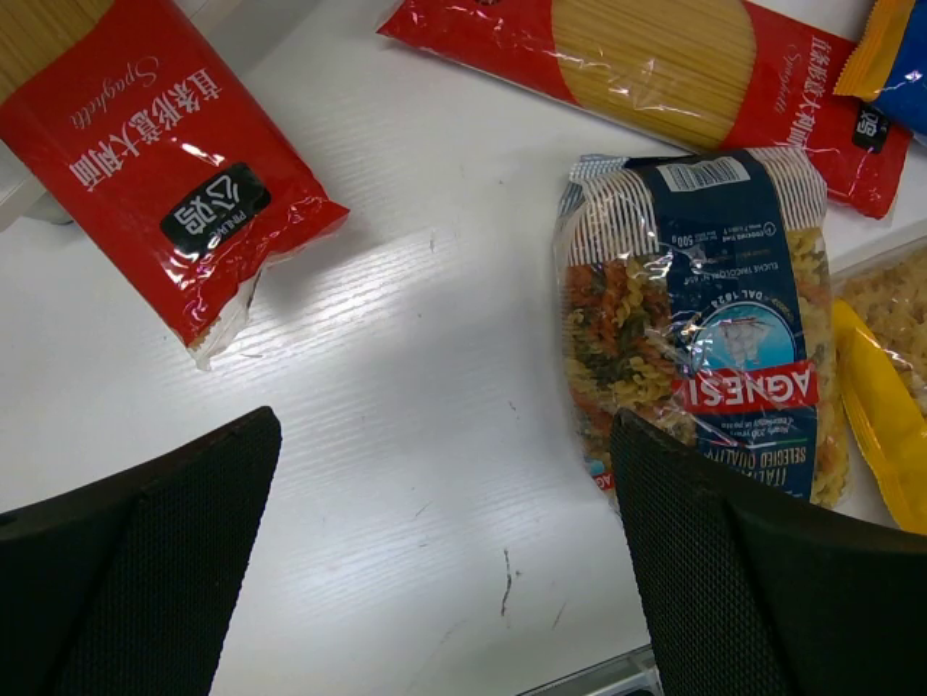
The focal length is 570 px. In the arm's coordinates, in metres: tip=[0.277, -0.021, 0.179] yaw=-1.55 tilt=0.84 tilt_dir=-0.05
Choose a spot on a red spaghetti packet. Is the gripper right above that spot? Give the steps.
Red spaghetti packet: pixel (161, 176)
Spot straight below the gripper: (429, 368)
Error right in the picture ≈ -0.100 m
Error up in the picture ≈ 0.078 m
Picture right, in the arm's axes = (cos(yaw), sin(yaw)) = (cos(-1.55), sin(-1.55)) = (0.021, -1.000)
Picture up, in the arm's axes = (-sin(yaw), cos(yaw)) = (1.000, 0.021)
Move = error right × picture right + error up × picture up = -0.100 × (0.021, -1.000) + 0.078 × (1.000, 0.021) = (0.076, 0.102) m
Target = tip + move = (0.277, -0.021) + (0.076, 0.102) = (0.353, 0.081) m
Length of the move = √(0.076² + 0.102²) = 0.127 m
Lined up (within 0.02 m)? 0.127 ≥ 0.02, so no
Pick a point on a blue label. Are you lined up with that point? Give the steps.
Blue label: pixel (709, 321)
Spot straight below the gripper: (429, 368)
Error right in the picture ≈ 0.130 m
Error up in the picture ≈ 0.026 m
Picture right, in the arm's axes = (cos(yaw), sin(yaw)) = (cos(-1.55), sin(-1.55)) = (0.021, -1.000)
Picture up, in the arm's axes = (-sin(yaw), cos(yaw)) = (1.000, 0.021)
Move = error right × picture right + error up × picture up = 0.130 × (0.021, -1.000) + 0.026 × (1.000, 0.021) = (0.029, -0.129) m
Target = tip + move = (0.277, -0.021) + (0.029, -0.129) = (0.306, -0.150) m
Length of the move = √(0.029² + (-0.129)²) = 0.132 m
Lined up (within 0.02 m)? 0.132 ≥ 0.02, so no
